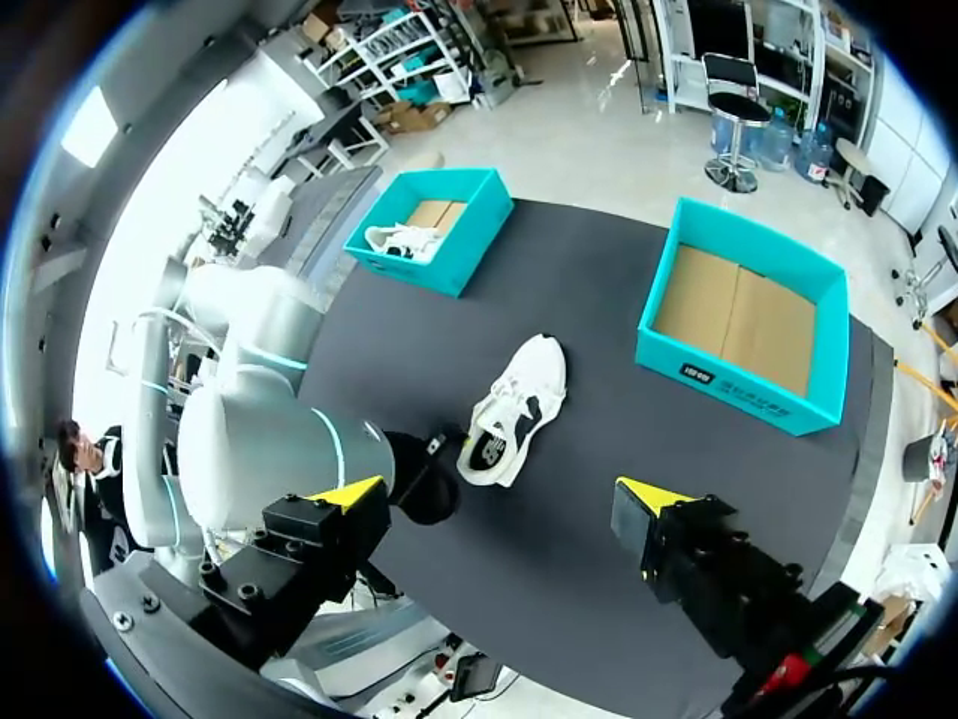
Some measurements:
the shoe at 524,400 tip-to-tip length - 28.2cm.
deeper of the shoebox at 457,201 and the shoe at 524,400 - The shoebox.
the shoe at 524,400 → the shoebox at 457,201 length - 66.2cm.
